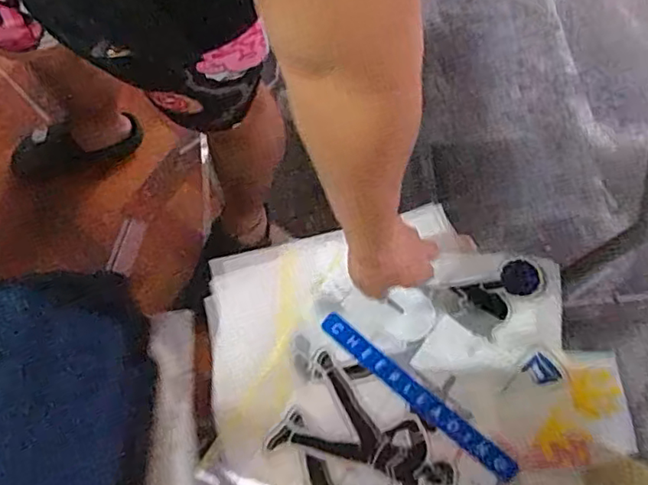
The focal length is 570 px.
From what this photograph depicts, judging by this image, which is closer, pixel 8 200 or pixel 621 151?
pixel 8 200

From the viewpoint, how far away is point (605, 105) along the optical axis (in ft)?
4.63

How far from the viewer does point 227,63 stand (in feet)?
1.85

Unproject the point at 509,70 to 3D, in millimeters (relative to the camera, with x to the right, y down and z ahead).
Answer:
(462, -432, 1456)

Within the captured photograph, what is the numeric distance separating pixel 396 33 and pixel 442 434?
515mm

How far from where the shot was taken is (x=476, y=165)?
1.40m

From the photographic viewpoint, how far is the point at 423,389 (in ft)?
2.28

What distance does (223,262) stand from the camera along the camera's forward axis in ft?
2.24

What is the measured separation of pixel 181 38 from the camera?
50.5cm

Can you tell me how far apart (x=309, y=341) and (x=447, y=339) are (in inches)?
6.67

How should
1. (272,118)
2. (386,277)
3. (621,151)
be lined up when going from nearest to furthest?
(386,277)
(272,118)
(621,151)

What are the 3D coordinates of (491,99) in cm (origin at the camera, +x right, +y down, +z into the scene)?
(41.5, -35.7, 144.7)

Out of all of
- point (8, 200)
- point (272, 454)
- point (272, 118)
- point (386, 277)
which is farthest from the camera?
point (8, 200)

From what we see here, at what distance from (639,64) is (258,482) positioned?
133.2cm

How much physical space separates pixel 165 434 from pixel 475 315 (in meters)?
0.47

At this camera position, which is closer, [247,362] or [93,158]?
[247,362]

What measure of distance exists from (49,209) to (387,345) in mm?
848

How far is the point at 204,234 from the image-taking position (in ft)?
3.97

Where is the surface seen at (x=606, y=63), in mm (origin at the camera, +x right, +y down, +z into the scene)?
(692, -443, 1446)

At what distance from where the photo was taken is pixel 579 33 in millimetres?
1499

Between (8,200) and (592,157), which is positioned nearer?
(8,200)

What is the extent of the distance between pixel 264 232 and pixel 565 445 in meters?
0.69

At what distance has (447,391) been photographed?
69.6 cm
